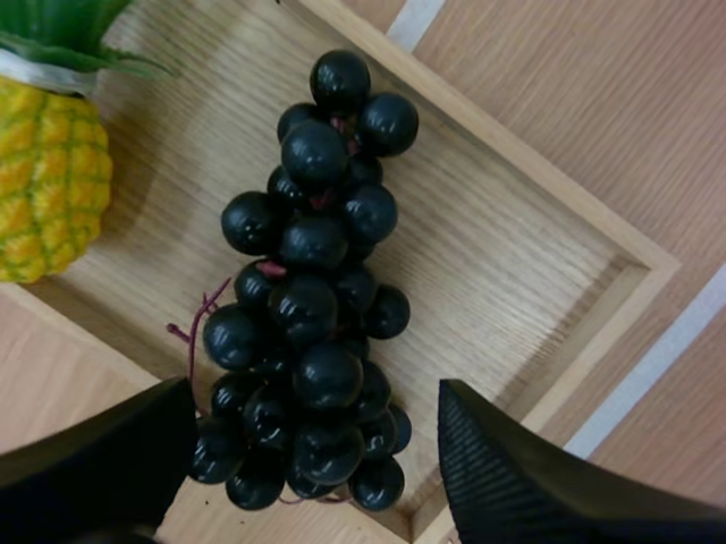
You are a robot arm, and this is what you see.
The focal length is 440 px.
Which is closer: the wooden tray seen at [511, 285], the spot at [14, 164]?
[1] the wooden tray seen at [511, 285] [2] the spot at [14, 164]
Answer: [2] the spot at [14, 164]
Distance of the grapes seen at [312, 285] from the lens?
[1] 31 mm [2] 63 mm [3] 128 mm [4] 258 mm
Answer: [3] 128 mm
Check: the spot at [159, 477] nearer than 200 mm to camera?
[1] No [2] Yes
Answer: [2] Yes
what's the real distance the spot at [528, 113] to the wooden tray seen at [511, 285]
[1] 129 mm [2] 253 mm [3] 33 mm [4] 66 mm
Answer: [4] 66 mm
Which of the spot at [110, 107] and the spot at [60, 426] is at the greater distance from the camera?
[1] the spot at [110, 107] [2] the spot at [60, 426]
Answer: [2] the spot at [60, 426]
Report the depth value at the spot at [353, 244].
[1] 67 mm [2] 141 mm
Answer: [2] 141 mm
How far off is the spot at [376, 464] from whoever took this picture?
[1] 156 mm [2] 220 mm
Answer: [1] 156 mm
